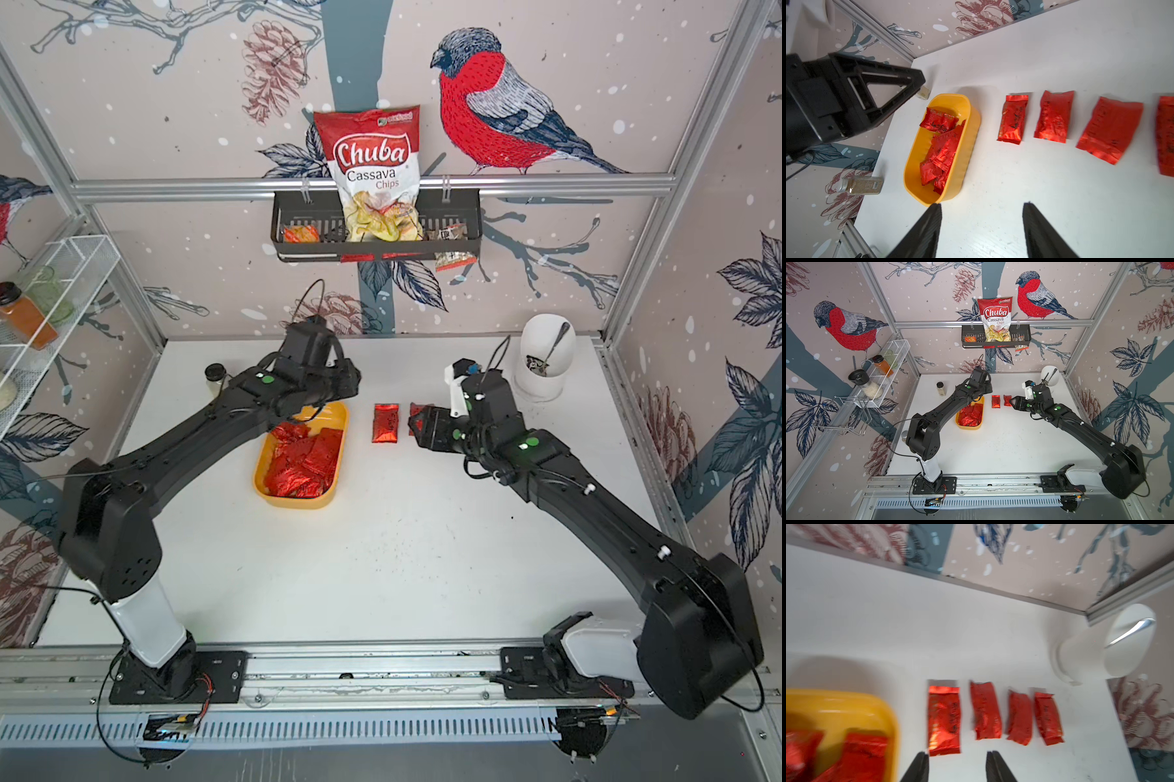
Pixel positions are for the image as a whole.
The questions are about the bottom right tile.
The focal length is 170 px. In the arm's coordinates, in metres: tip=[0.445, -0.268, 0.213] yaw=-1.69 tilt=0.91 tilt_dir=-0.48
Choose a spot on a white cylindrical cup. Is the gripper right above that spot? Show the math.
White cylindrical cup: pixel (1082, 655)
Going straight down, the gripper lands at: (907, 740)
Offset right in the picture ≈ 0.348 m
Offset up in the picture ≈ 0.158 m
Picture right, in the arm's axes = (cos(yaw), sin(yaw)) = (cos(-1.69), sin(-1.69)) = (-0.119, -0.993)
Picture up, in the arm's axes = (-sin(yaw), cos(yaw)) = (0.993, -0.119)
Move = offset right * picture right + offset up * picture up = 0.348 * (-0.119, -0.993) + 0.158 * (0.993, -0.119) = (0.115, -0.364) m
New position = tip + move = (0.445, -0.268) + (0.115, -0.364) = (0.560, -0.632) m
Length of the move = sqrt(0.115^2 + (-0.364)^2) = 0.382 m
Lined up (within 0.02 m)? 0.382 >= 0.02, so no
